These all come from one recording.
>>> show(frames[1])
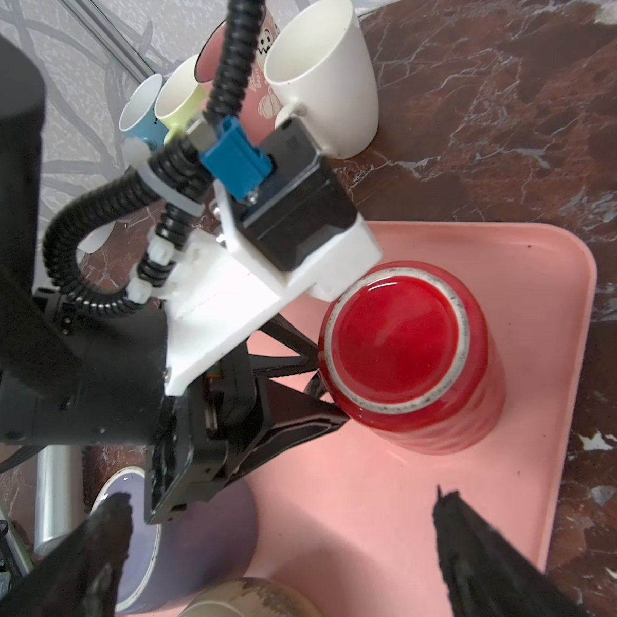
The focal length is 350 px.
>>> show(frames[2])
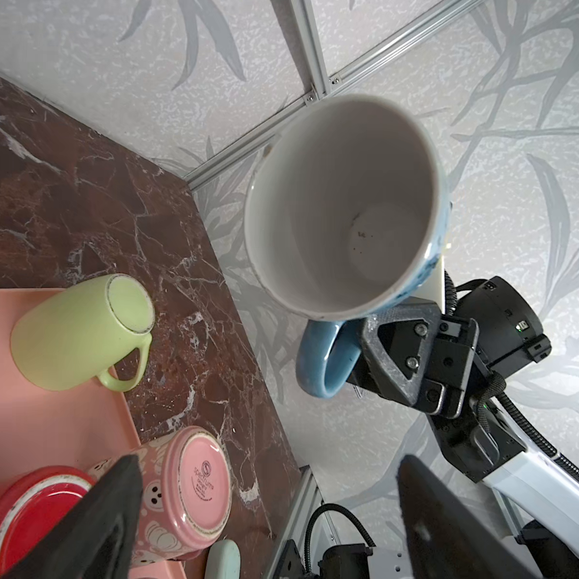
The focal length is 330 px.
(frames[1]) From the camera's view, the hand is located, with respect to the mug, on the left.
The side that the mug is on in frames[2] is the left.
